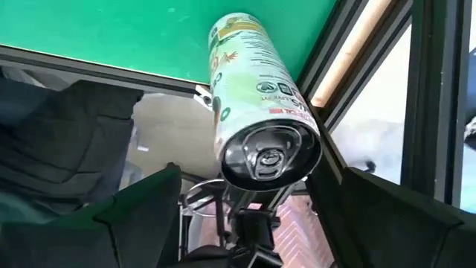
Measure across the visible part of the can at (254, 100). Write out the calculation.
Real size ~ 4.9 cm
Opposite edges: (215, 115), (295, 86)
Apparent size = sqrt((295 - 215)**2 + (115 - 86)**2) = 85 px
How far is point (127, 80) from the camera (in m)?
0.248
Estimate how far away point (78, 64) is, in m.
0.235
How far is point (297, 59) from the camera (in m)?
0.259
